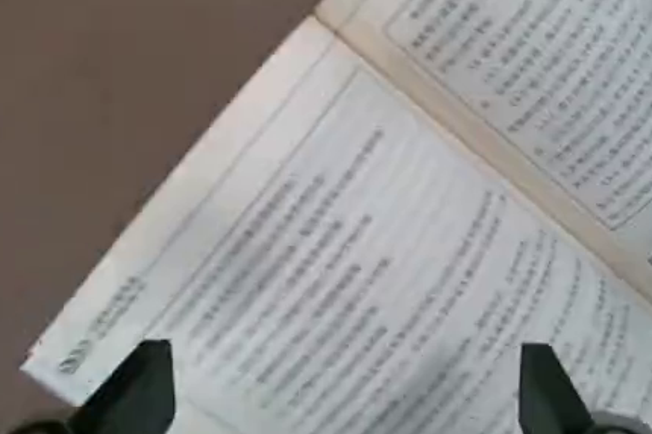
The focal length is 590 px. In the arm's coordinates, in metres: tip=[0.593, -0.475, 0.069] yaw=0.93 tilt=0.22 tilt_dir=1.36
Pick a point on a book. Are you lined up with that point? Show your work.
Book: at (558, 120)
Where the gripper would land: (337, 315)
Error right in the picture: about 0.082 m
Error up in the picture: about 0.062 m
Picture right, in the arm's axes = (cos(yaw), sin(yaw)) = (cos(0.93), sin(0.93)) = (0.598, 0.802)
Picture up, in the arm's axes = (-sin(yaw), cos(yaw)) = (-0.802, 0.598)
Move = error right * picture right + error up * picture up = 0.082 * (0.598, 0.802) + 0.062 * (-0.802, 0.598) = (-0.001, 0.103) m
Goal = tip + move = (0.593, -0.475) + (-0.001, 0.103) = (0.592, -0.372) m
Length of the move = sqrt((-0.001)^2 + 0.103^2) = 0.103 m
Lined up (within 0.02 m)? 0.103 >= 0.02, so no
